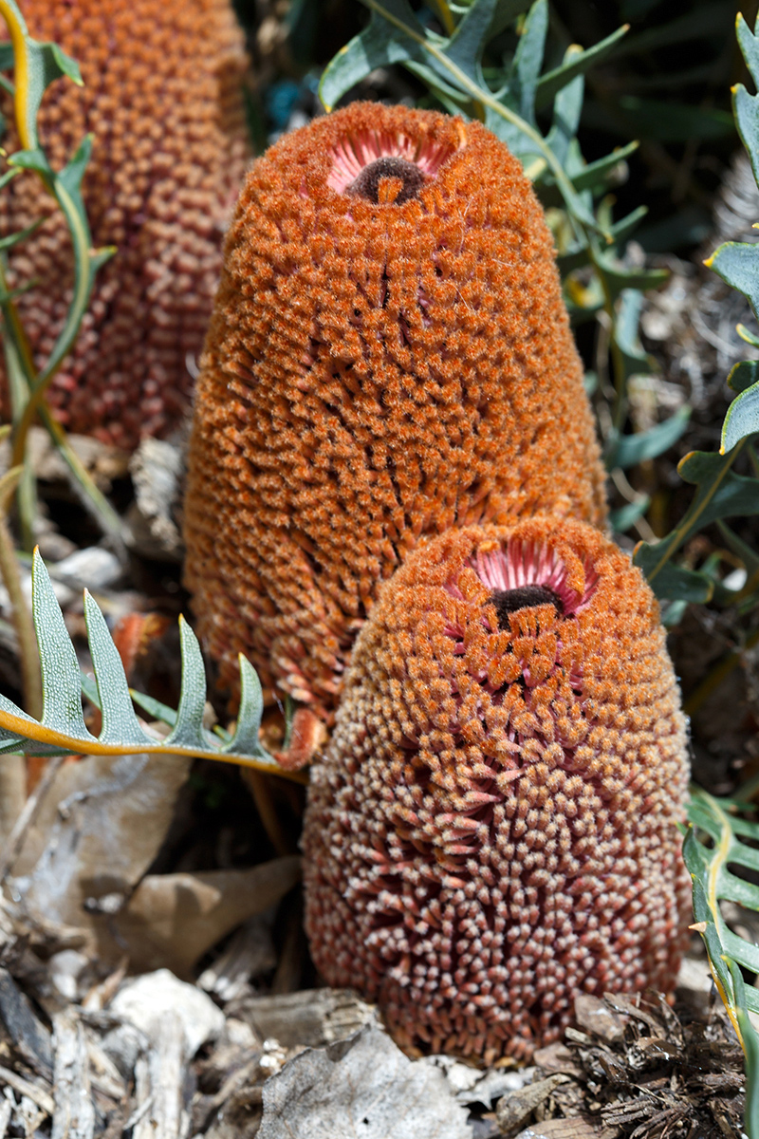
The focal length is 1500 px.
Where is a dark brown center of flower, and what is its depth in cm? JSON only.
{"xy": [388, 171], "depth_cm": 32.1}
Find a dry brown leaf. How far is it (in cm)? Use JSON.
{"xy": [195, 911], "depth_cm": 38.8}
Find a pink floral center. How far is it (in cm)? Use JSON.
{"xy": [529, 577], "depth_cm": 33.2}
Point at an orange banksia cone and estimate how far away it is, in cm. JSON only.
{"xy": [372, 382], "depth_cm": 32.5}
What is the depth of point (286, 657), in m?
0.351
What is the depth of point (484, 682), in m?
0.312
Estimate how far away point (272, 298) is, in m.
0.325
